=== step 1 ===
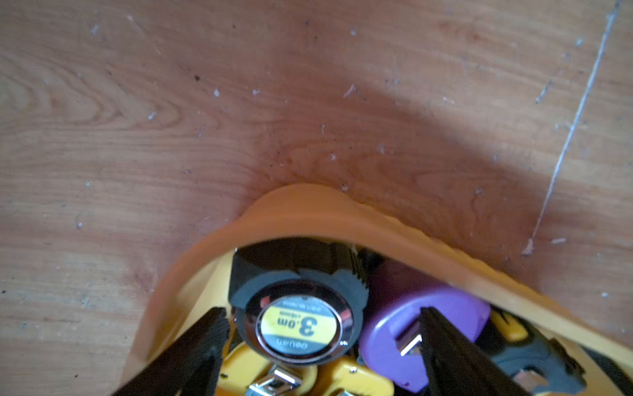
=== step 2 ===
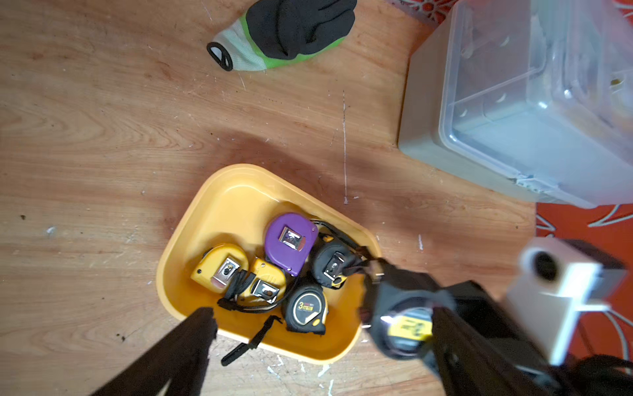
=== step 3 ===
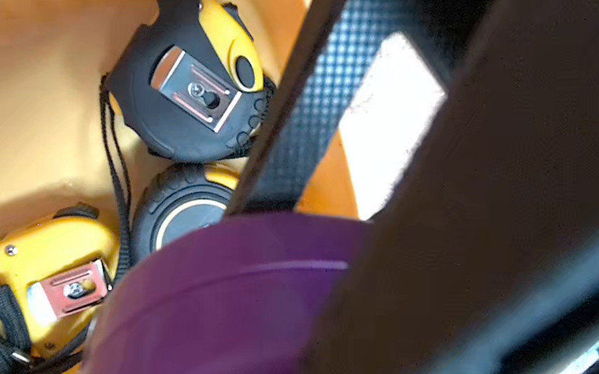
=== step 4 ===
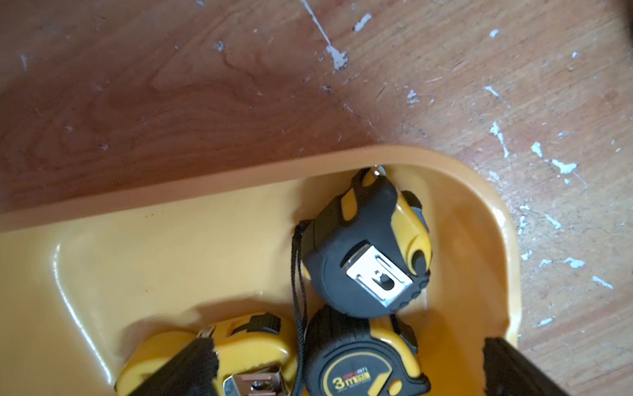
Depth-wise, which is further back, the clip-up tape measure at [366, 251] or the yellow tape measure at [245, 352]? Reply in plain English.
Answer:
The yellow tape measure is further.
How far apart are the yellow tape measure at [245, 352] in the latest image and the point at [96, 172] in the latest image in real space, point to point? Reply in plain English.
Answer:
approx 12.3cm
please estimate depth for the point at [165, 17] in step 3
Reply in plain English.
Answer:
It's 18.1cm away.
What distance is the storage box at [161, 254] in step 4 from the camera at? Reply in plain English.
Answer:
The depth is 17.1cm.
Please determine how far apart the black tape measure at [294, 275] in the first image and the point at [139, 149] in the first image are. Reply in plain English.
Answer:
Roughly 10.0cm in a straight line.
